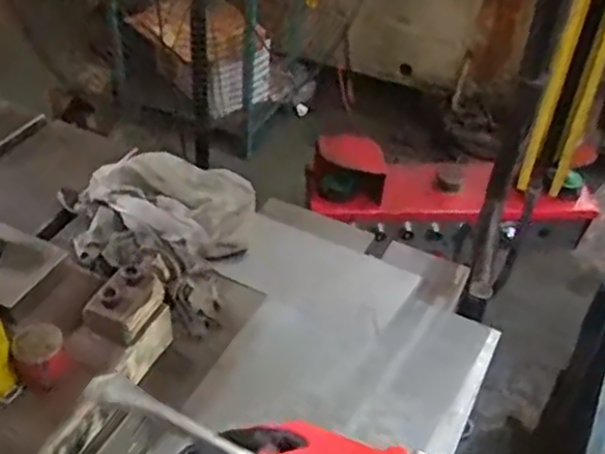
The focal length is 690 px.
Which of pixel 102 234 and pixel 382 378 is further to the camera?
pixel 102 234

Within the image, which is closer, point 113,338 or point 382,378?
point 113,338

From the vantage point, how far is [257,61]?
2.286 m

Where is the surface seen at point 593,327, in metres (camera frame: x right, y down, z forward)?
(0.612, 0.211, 1.469)

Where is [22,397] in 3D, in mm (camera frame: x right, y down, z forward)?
(-226, 138, 550)

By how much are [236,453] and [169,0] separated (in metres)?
1.323

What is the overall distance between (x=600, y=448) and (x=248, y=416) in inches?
27.99

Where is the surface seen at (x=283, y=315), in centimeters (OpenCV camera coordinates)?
(-2.3, 10.5, 81.6)

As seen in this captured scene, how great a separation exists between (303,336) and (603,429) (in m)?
0.634

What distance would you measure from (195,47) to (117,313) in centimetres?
121.1

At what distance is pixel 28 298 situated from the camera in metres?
0.602

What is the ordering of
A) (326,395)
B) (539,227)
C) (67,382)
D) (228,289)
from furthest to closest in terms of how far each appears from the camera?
(539,227) → (228,289) → (326,395) → (67,382)

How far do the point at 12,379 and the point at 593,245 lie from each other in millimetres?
1397

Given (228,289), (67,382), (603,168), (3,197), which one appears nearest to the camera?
(67,382)

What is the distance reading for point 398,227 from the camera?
1.385 m

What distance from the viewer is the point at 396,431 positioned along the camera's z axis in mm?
704

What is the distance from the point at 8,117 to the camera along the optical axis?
46.22 inches

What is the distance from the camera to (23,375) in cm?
55.0

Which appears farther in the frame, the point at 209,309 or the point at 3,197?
the point at 3,197

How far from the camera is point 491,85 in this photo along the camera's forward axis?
2768 millimetres

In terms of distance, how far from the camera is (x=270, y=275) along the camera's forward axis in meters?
0.851

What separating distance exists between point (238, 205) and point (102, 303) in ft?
1.206

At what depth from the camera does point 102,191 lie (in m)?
0.864
